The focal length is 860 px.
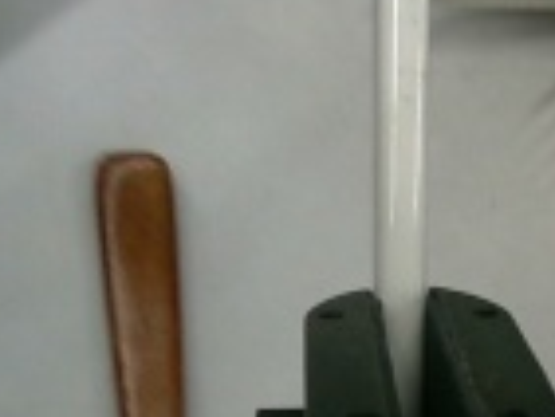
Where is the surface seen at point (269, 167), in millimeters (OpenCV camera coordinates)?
(-1, -9, 189)

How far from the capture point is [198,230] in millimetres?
183

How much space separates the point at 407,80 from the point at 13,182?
0.11 meters

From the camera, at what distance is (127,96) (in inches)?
7.44

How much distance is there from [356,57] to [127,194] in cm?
6.3

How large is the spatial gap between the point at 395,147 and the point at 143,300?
8.9 centimetres

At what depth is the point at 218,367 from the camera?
175 mm

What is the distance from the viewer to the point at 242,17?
0.20 meters

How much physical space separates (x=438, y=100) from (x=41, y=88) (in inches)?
3.48

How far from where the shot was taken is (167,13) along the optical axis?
0.20 metres

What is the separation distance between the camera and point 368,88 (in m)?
0.20

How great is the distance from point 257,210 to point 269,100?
0.03 m

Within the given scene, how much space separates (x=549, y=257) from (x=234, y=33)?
88 millimetres

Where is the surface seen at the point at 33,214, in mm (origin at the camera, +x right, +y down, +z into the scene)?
(-49, 2, 178)

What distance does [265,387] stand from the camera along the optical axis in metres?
0.17

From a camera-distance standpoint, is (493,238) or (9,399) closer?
(9,399)

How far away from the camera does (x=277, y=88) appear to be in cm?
19.5

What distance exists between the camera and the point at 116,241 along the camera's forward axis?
0.569 ft

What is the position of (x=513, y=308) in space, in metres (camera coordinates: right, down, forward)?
(0.054, 0.023, 0.189)
